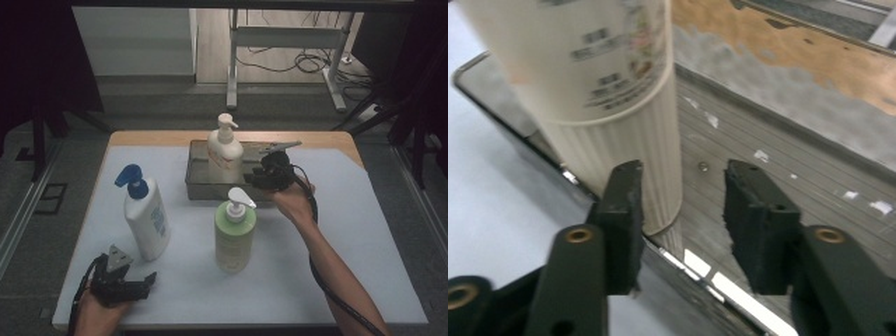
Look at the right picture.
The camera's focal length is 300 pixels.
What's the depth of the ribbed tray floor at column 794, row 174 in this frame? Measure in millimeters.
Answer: 209
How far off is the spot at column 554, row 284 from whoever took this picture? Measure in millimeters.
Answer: 55
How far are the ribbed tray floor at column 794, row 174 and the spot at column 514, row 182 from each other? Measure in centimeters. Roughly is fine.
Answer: 20
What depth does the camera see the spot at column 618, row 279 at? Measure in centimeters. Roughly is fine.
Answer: 8
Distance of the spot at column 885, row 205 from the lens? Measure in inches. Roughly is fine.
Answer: 8
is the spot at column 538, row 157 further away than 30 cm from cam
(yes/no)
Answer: No
